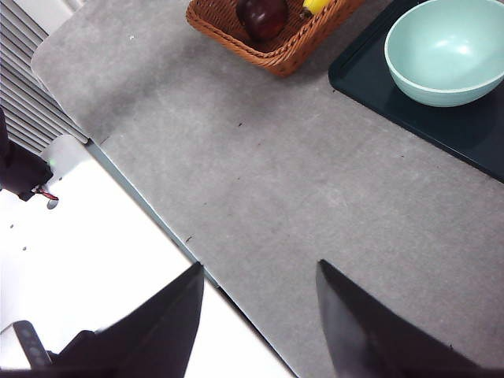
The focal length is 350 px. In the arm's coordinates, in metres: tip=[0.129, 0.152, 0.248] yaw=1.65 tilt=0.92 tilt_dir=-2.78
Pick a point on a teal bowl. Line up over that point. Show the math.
Teal bowl: pixel (445, 45)
Going straight down, the gripper lands at: (347, 340)
Gap right in the picture ~ 0.141 m
Gap up in the picture ~ 0.296 m
Picture right, in the arm's axes = (cos(yaw), sin(yaw)) = (cos(1.65), sin(1.65)) = (-0.079, 0.997)
Picture up, in the arm's axes = (-sin(yaw), cos(yaw)) = (-0.997, -0.079)
Move = gap right * picture right + gap up * picture up = 0.141 * (-0.079, 0.997) + 0.296 * (-0.997, -0.079) = (-0.306, 0.117) m
New position = tip + move = (0.129, 0.152) + (-0.306, 0.117) = (-0.177, 0.269) m
Distance to move = sqrt((-0.306)**2 + 0.117**2) = 0.328 m
Lined up already (within 0.02 m)? 0.328 >= 0.02, so no
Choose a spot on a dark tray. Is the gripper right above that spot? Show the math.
Dark tray: pixel (468, 130)
Going straight down, the gripper lands at: (347, 340)
Gap right in the picture ~ 0.139 m
Gap up in the picture ~ 0.189 m
Picture right, in the arm's axes = (cos(yaw), sin(yaw)) = (cos(1.65), sin(1.65)) = (-0.079, 0.997)
Picture up, in the arm's axes = (-sin(yaw), cos(yaw)) = (-0.997, -0.079)
Move = gap right * picture right + gap up * picture up = 0.139 * (-0.079, 0.997) + 0.189 * (-0.997, -0.079) = (-0.199, 0.124) m
New position = tip + move = (0.129, 0.152) + (-0.199, 0.124) = (-0.070, 0.276) m
Distance to move = sqrt((-0.199)**2 + 0.124**2) = 0.234 m
Lined up (within 0.02 m)? 0.234 >= 0.02, so no
